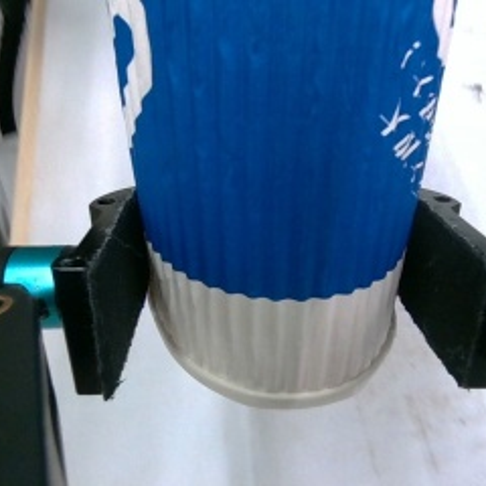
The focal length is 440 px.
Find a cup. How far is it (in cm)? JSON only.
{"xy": [280, 92], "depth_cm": 6.4}
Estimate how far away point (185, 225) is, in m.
0.081
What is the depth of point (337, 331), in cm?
8.8
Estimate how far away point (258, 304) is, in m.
0.084
